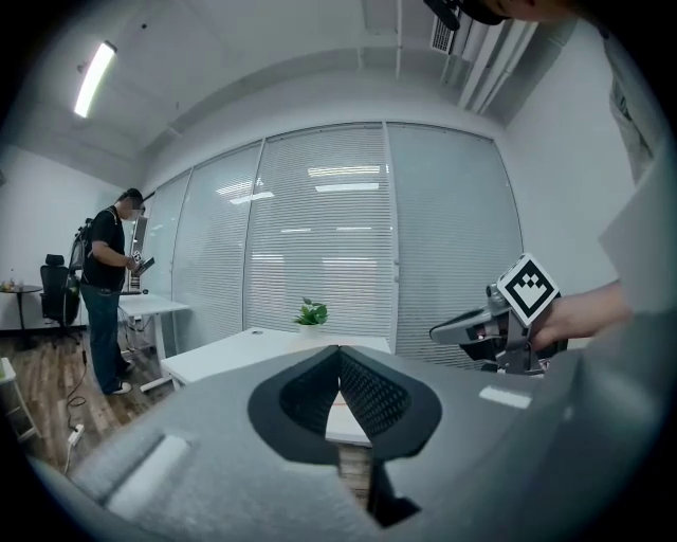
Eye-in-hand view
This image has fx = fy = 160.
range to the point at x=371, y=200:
1024 millimeters
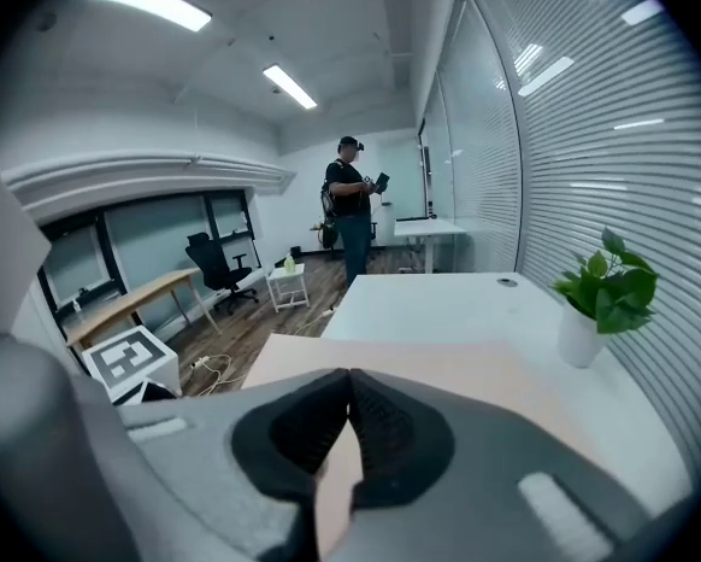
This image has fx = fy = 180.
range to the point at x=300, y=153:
3676 millimeters
